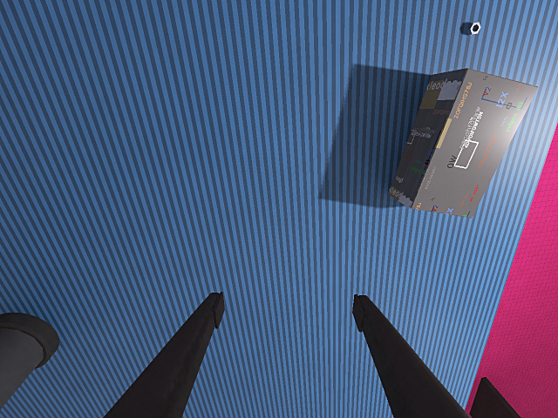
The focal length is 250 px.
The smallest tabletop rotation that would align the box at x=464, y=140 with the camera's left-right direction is 79°.
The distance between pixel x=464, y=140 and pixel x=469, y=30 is 11.4 centimeters.
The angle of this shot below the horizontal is 67°.
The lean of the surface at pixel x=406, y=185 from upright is 0°.
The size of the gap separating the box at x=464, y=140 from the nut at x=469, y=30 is 4.2 centimeters.
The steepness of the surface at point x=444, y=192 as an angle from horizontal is 0°.
